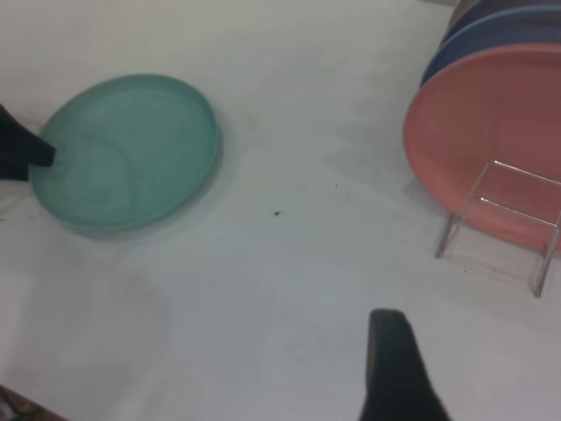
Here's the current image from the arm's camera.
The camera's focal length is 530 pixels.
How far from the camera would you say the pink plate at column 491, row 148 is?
It's about 0.435 m away.

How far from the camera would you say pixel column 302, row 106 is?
It's about 0.596 m away.

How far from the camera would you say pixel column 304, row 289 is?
It's about 0.482 m away.

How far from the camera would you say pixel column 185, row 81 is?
It's about 0.645 m away.

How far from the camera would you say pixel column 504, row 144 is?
It's about 0.426 m away.

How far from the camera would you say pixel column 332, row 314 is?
It's about 0.466 m away.

